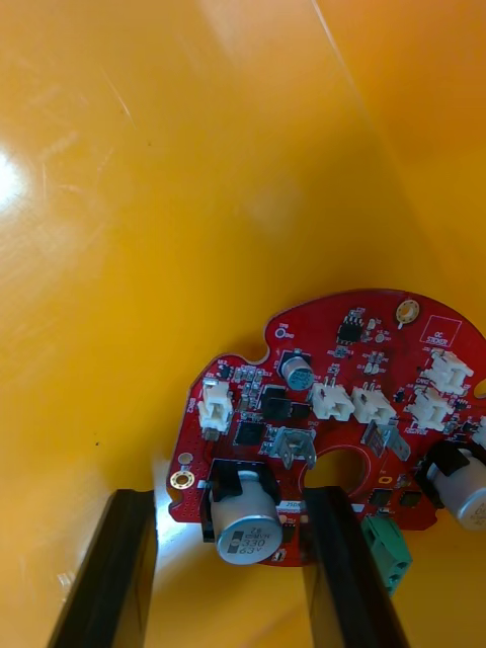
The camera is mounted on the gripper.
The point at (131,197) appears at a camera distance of 9 cm.
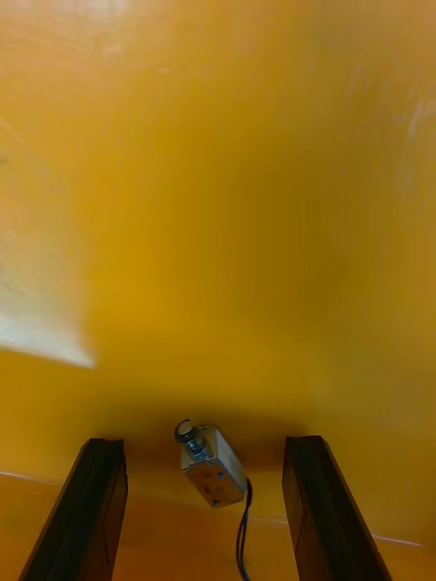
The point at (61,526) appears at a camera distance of 7 cm.
